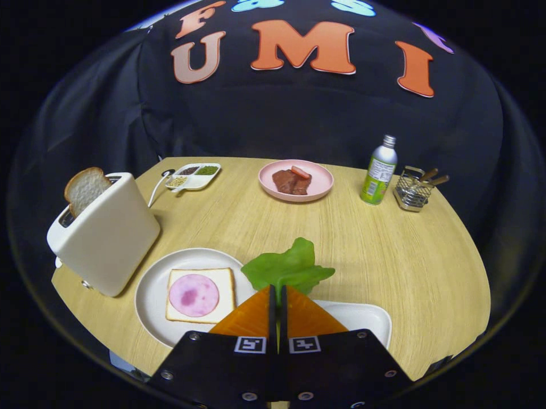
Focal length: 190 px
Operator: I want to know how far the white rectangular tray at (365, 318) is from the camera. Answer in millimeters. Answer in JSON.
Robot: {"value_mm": 193}
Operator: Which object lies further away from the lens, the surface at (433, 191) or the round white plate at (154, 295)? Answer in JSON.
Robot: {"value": "surface at (433, 191)"}
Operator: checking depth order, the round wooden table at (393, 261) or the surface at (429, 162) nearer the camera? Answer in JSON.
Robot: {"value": "round wooden table at (393, 261)"}
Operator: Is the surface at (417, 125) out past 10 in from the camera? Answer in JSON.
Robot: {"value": true}
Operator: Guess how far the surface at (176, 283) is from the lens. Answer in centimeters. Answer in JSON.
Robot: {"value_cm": 23.3}
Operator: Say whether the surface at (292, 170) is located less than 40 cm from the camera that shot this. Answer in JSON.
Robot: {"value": false}
